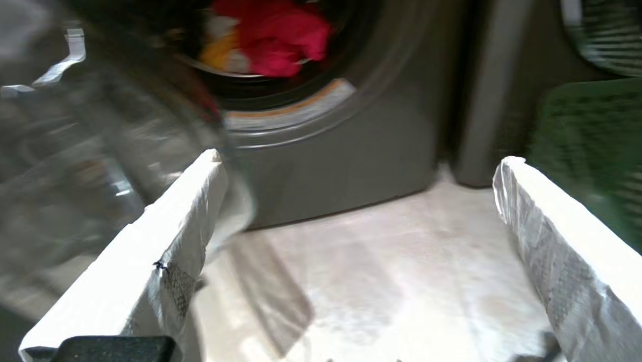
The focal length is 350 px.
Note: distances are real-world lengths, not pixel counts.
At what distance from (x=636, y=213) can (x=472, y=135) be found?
1.245ft

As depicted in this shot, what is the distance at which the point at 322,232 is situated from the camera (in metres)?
0.862

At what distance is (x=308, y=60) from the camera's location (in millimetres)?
665

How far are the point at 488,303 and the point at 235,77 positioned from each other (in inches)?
26.44

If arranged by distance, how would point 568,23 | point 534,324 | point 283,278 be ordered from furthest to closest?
point 283,278
point 534,324
point 568,23

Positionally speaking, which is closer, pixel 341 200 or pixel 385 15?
pixel 385 15

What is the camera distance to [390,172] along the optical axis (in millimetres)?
790

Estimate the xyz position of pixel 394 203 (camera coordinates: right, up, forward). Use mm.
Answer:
(185, -56, 883)

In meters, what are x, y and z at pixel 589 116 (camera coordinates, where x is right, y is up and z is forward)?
(0.512, 0.124, 0.657)

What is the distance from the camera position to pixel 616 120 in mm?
665

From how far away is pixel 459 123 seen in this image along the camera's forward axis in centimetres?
75.4

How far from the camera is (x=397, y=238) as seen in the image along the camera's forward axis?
82.2 centimetres

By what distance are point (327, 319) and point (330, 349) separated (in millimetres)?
59

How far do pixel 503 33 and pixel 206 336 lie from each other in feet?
2.645

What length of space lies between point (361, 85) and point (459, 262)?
440mm

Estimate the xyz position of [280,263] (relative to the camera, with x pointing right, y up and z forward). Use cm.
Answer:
(-9.7, -19.4, 83.0)

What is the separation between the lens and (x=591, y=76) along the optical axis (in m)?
0.603

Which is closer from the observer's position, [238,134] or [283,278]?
[238,134]

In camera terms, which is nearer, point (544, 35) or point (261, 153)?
point (544, 35)

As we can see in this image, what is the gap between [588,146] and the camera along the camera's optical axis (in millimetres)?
718

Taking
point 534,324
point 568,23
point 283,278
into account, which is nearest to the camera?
point 568,23

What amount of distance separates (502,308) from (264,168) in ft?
1.813

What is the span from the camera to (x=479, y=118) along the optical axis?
2.294 ft
